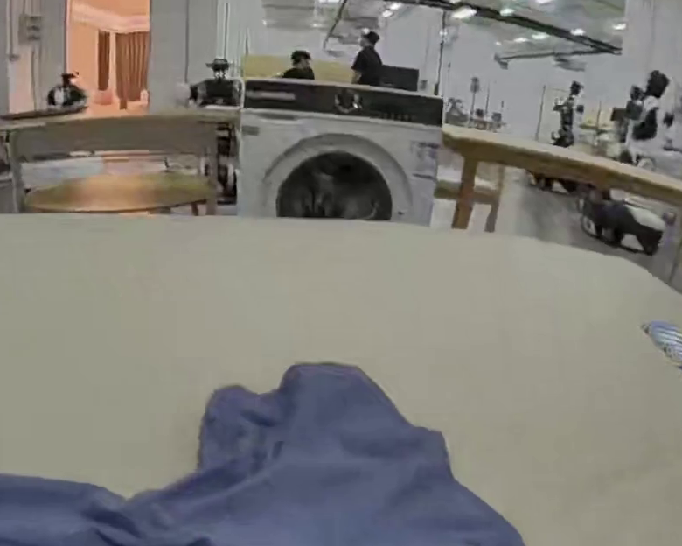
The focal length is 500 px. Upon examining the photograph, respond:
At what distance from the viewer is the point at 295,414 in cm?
32.8

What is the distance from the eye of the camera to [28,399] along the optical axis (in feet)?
1.073

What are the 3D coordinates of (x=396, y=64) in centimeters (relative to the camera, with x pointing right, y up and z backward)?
(91.9, 321.3, -733.4)

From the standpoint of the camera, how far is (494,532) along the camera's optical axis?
0.256 meters

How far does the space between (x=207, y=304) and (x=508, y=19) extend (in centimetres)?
823.5

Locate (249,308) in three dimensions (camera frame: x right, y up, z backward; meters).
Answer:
(-0.100, -0.038, -0.541)

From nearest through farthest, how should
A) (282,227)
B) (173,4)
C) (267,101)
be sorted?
(282,227) < (267,101) < (173,4)

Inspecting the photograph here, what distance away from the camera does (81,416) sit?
0.322 meters

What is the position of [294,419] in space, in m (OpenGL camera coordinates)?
(-0.031, -0.098, -0.324)

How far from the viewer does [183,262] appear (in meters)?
0.661

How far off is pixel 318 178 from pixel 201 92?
155.4 centimetres

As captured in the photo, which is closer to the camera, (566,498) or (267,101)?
(566,498)

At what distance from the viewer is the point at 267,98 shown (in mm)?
1353

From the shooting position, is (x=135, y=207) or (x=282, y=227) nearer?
(x=282, y=227)

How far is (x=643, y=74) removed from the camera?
17.998 feet

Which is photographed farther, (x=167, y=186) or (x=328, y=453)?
(x=167, y=186)

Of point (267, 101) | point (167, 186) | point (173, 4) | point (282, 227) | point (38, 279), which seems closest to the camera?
point (38, 279)

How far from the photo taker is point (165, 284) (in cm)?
57.7

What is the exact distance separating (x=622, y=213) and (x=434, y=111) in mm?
3135

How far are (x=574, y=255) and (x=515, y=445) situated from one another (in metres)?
0.742

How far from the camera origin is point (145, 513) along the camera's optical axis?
0.780ft

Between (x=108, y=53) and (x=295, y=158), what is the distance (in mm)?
5966

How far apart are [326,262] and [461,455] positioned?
41.9cm
